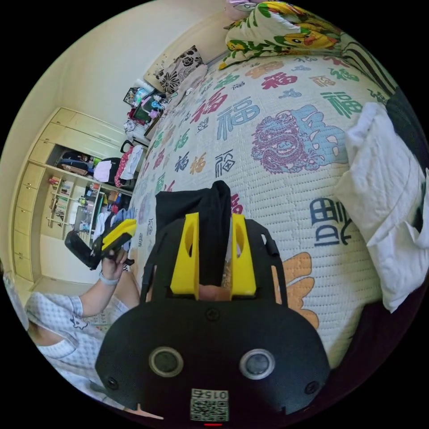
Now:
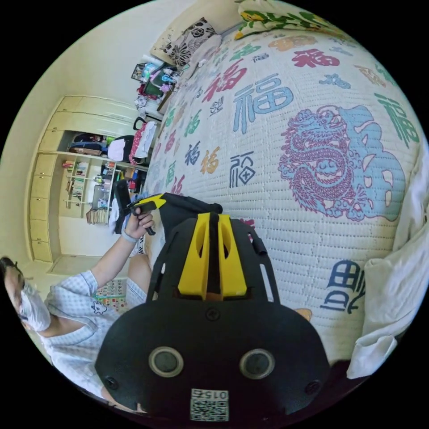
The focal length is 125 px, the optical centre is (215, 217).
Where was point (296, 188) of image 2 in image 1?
[266, 163]
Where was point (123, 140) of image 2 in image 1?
[109, 162]
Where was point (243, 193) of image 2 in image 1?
[227, 177]
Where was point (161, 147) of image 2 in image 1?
[149, 165]
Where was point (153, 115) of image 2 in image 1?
[140, 140]
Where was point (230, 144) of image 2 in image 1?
[215, 148]
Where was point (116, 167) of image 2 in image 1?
[101, 189]
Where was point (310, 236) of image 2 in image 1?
[283, 189]
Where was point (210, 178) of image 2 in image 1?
[199, 175]
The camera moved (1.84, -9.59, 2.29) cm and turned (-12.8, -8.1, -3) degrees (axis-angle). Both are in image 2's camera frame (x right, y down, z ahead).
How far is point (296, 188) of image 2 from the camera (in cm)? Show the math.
Match in image 1: (266, 163)
Lens distortion: too large to triangulate
Depth by eye ≈ 14.0 cm
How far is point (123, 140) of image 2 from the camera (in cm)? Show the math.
Match in image 1: (109, 162)
Lens distortion: too large to triangulate
Depth by eye ≈ 137.0 cm
